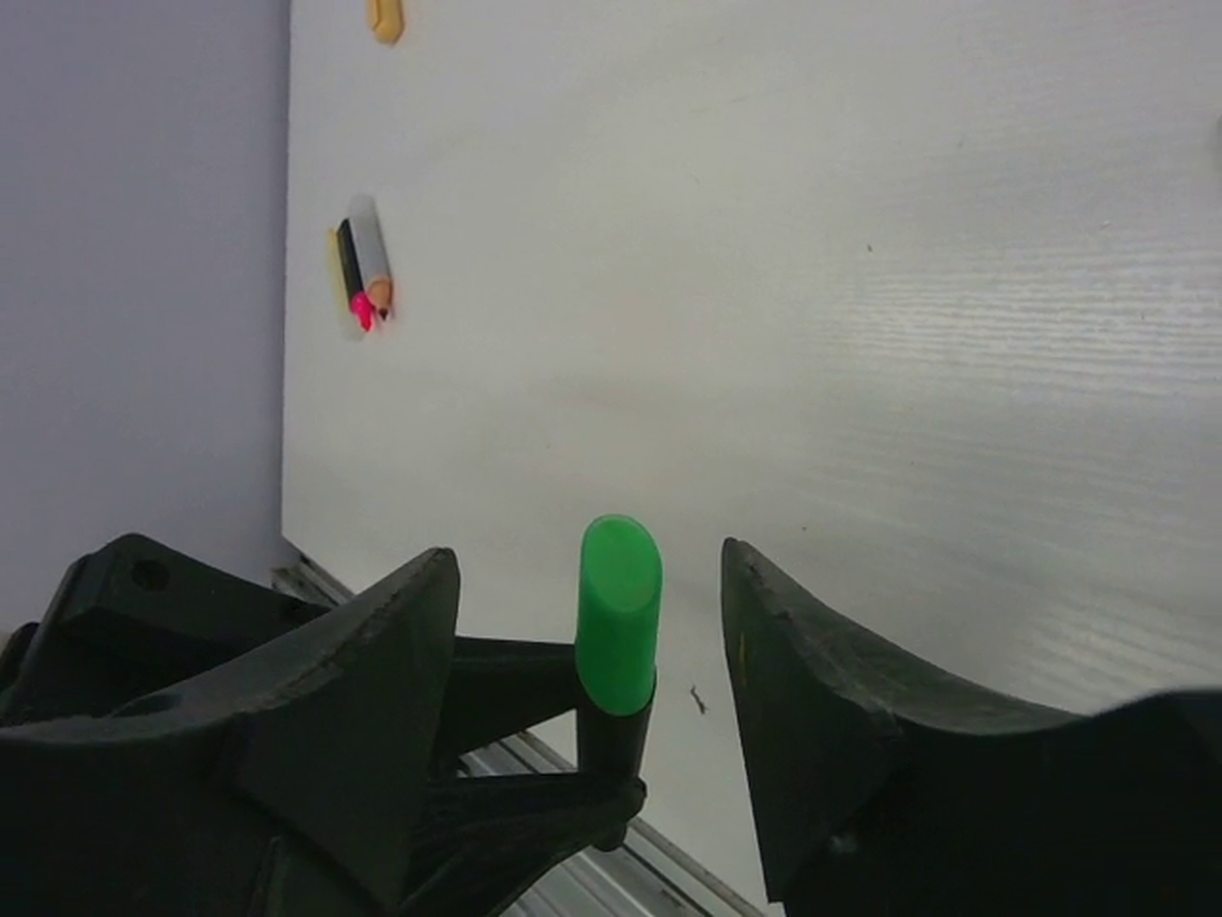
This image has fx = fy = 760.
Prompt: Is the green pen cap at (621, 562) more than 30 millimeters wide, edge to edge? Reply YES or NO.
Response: NO

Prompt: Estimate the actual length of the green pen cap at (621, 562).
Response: approx. 40 millimeters

